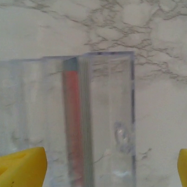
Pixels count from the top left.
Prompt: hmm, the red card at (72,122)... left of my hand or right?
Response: Left, as far as I can tell.

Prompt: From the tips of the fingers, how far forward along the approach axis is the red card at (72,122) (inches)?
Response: Still 3.3 inches.

